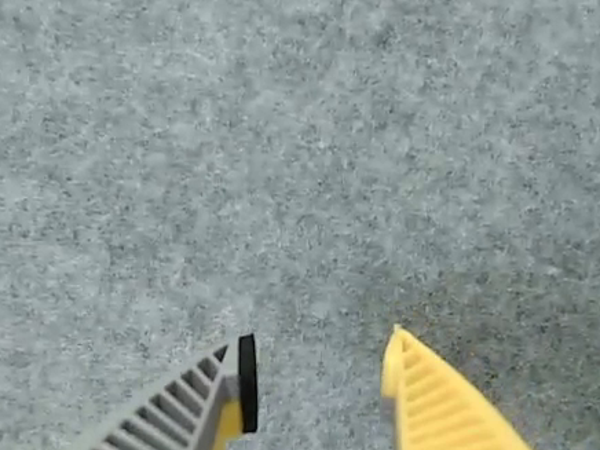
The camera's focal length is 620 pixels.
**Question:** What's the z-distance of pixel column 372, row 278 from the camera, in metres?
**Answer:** approx. 0.188 metres

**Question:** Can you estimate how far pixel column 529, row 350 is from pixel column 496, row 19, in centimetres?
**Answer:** approx. 9.9 centimetres

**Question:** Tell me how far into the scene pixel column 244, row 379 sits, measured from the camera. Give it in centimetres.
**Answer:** approx. 12.0 centimetres

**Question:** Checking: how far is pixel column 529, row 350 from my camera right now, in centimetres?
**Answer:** approx. 18.8 centimetres

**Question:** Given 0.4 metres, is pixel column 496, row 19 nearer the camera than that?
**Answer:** yes

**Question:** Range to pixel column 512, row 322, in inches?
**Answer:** approx. 7.4 inches

